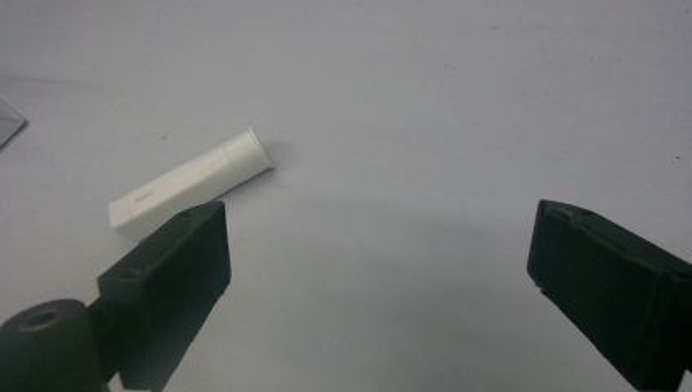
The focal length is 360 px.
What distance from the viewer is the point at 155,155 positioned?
23.1 centimetres

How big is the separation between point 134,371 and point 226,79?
0.24 m

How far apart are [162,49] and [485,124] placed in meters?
0.27

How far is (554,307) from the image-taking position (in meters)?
0.14

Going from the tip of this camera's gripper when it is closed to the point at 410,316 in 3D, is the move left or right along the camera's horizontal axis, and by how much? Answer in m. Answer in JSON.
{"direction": "right", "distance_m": 0.019}

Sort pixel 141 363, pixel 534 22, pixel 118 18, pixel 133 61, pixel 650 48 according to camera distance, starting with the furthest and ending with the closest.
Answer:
1. pixel 118 18
2. pixel 133 61
3. pixel 534 22
4. pixel 650 48
5. pixel 141 363

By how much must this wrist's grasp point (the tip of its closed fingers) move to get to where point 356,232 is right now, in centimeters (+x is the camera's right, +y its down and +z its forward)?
(-0.3, 1.2, 6.4)

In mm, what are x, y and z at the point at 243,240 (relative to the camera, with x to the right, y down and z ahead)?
(-53, 24, 185)

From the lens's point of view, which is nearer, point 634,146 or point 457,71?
point 634,146

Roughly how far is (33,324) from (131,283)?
0.044 ft

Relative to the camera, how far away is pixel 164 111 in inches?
10.05

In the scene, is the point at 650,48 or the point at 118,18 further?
the point at 118,18

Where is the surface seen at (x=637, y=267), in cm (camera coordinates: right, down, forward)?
(5.2, 1.3, 6.3)

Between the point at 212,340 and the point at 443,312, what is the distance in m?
0.10

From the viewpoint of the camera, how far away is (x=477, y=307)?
5.82 inches

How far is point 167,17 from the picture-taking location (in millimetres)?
336

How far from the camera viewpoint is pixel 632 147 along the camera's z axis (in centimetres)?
17.7

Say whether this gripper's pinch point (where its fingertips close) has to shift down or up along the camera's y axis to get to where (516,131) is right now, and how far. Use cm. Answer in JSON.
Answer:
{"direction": "up", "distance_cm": 4.2}

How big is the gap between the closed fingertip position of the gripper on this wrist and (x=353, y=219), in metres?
0.07

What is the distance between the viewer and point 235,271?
17.6cm

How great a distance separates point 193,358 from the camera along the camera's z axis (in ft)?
0.51

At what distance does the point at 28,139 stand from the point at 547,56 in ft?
1.22

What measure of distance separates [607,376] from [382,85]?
0.610ft

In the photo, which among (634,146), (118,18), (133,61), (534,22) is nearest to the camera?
(634,146)

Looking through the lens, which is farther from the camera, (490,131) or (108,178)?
(108,178)

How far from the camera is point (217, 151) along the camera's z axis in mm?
191

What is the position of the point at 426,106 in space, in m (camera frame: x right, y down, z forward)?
(0.049, -0.054, 0.215)
